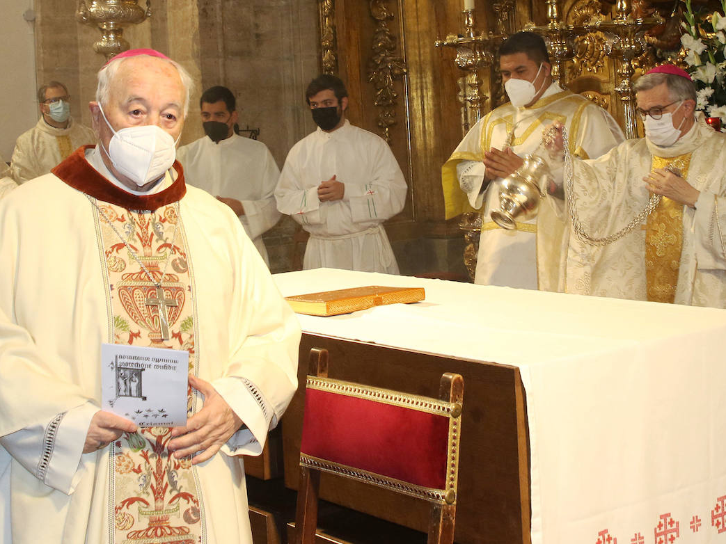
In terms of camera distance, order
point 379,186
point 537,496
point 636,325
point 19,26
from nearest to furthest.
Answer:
point 537,496 → point 636,325 → point 379,186 → point 19,26

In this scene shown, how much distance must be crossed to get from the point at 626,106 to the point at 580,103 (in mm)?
1270

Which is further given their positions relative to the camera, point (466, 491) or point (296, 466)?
point (296, 466)

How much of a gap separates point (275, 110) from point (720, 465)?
20.4ft

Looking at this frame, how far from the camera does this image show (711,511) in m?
2.66

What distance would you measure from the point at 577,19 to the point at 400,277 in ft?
13.3

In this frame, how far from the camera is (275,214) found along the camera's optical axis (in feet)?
23.3

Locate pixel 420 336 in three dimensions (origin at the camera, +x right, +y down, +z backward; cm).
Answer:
(15, 17, -275)

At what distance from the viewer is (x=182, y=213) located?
2.45 metres

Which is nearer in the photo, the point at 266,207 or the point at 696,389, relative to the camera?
the point at 696,389

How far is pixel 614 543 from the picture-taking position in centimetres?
244

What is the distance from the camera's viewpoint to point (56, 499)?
2239 millimetres

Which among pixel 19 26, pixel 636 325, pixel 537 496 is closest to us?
pixel 537 496

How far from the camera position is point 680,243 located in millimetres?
4547

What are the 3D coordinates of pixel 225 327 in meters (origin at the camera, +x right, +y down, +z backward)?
(-0.32, 0.13, -2.43)

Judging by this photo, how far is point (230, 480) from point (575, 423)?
0.81m

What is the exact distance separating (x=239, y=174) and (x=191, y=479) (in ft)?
17.0

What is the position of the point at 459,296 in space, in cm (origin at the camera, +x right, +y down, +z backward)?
(32, 8, -349)

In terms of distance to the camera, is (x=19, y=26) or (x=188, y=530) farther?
(x=19, y=26)

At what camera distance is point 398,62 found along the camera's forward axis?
8.62 metres

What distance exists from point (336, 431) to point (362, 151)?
439 centimetres

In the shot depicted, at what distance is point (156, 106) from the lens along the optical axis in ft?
7.56

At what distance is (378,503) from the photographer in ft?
9.02
